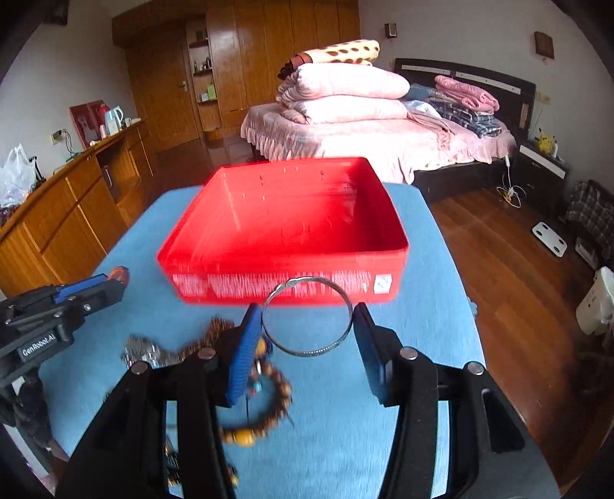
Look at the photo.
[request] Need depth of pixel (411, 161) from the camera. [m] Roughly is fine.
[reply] roughly 1.01 m
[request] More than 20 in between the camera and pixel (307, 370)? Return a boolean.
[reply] false
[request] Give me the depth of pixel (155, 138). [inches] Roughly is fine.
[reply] roughly 114 in
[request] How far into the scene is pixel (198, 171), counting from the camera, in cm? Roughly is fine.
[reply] roughly 216 cm
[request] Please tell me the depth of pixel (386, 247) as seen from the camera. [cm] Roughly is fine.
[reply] roughly 26 cm
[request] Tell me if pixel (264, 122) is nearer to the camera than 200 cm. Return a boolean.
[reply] true
